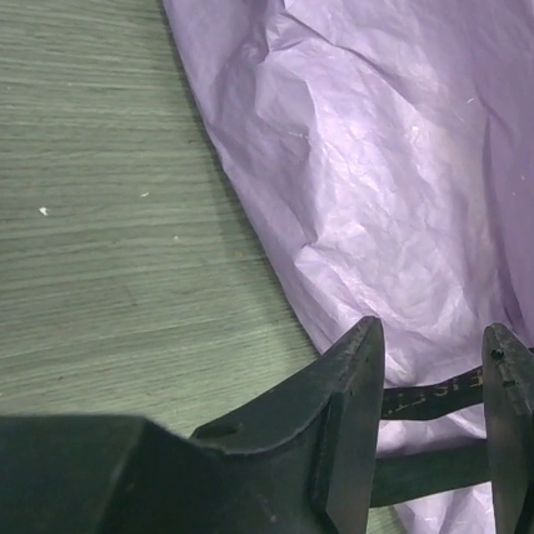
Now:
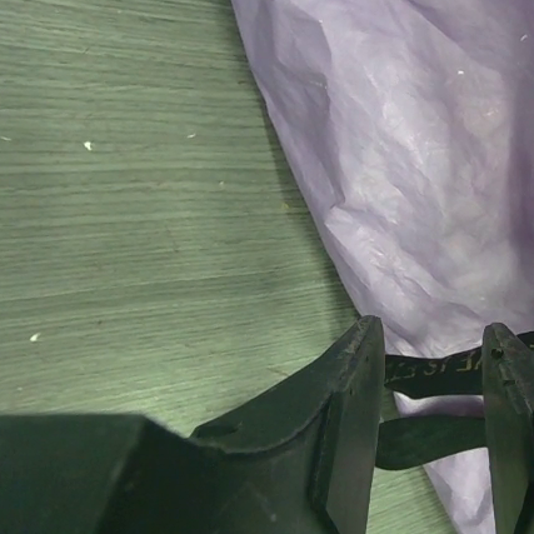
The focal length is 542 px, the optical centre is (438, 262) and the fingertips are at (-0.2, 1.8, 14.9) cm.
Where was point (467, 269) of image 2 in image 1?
[421, 298]
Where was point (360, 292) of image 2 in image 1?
[326, 326]
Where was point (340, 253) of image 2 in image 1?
[308, 290]
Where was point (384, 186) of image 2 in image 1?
[352, 225]
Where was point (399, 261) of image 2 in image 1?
[361, 295]
